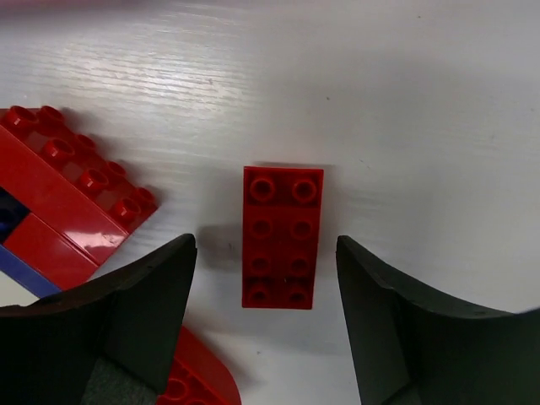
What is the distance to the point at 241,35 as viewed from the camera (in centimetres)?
13.2

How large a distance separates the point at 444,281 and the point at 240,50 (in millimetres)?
144

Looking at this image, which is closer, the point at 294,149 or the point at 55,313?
the point at 55,313

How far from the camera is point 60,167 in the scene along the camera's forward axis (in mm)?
118

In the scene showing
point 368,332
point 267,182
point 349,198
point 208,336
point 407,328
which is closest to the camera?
point 407,328

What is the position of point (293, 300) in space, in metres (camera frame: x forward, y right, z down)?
(0.145, 0.007, 0.044)

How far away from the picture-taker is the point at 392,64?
0.444 ft

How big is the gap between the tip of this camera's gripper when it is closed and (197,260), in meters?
0.036

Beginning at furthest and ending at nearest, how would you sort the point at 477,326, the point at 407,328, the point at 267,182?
the point at 267,182 > the point at 407,328 > the point at 477,326

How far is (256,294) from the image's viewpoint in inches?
5.67

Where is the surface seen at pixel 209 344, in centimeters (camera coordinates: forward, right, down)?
(17.3, -3.6, 7.6)

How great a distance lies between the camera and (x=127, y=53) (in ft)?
0.436

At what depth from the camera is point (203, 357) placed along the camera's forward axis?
0.534ft

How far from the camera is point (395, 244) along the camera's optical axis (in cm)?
15.8

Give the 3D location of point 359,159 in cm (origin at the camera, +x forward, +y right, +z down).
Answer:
(14.6, 3.6, -1.8)

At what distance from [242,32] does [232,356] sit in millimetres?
157

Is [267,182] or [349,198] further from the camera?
[349,198]

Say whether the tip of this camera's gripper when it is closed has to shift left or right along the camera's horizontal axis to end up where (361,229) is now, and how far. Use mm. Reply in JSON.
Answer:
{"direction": "right", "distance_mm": 45}

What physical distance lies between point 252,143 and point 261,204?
0.028 meters

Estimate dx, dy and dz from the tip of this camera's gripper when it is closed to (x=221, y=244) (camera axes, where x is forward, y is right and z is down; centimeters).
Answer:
(0.8, -2.1, 0.2)

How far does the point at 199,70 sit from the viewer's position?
13.5cm

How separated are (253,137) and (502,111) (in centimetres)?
10.8

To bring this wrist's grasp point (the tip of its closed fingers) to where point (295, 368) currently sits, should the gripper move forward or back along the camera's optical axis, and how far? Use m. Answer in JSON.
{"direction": "forward", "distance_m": 0.029}

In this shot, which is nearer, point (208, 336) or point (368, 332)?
point (368, 332)

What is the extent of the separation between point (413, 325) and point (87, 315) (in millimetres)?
65

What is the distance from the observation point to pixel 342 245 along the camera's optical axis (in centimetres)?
13.4

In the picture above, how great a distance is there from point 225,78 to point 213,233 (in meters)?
0.069
